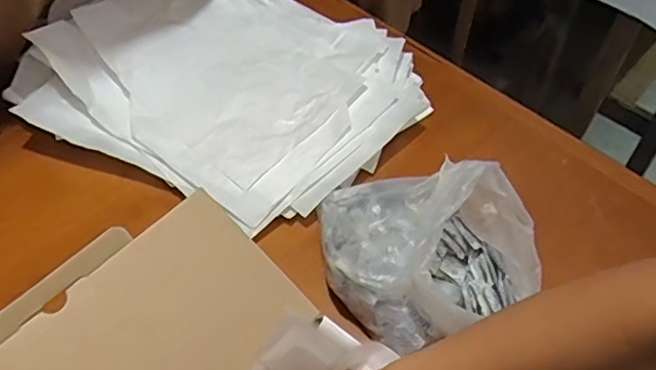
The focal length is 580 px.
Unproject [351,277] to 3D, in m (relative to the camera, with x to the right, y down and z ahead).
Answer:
(0.022, 0.087, 0.551)

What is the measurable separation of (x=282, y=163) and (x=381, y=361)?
28.2cm

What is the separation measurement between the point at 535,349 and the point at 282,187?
0.352 meters

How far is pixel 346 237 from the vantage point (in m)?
0.575

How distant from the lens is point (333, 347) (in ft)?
1.431

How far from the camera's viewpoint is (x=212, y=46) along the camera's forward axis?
0.791 m

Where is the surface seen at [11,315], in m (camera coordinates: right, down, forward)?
(-0.217, 0.089, 0.402)

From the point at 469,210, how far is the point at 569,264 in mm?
192

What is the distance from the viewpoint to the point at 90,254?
435 mm

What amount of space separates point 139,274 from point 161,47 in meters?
0.415

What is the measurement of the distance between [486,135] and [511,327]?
0.404 meters

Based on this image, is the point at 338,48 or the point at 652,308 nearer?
the point at 652,308

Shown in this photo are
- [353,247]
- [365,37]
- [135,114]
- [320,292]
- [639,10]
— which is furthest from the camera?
[639,10]

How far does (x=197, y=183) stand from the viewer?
0.663 meters

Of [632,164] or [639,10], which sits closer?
[639,10]

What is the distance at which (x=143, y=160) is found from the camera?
0.681m

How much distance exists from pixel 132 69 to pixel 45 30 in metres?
0.107

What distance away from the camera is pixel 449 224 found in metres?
0.578

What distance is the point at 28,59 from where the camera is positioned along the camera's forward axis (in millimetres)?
711

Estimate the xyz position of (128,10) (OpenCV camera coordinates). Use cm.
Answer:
(-26.7, -23.5, 78.0)

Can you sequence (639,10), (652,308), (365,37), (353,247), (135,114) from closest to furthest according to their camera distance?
1. (652,308)
2. (353,247)
3. (135,114)
4. (365,37)
5. (639,10)

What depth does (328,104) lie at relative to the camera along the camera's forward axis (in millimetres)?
724

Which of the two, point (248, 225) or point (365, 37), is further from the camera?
point (365, 37)
